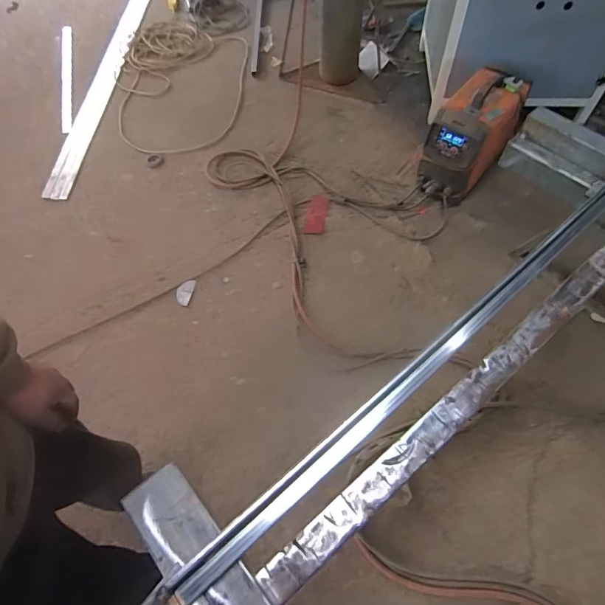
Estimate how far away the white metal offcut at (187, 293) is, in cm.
161.0
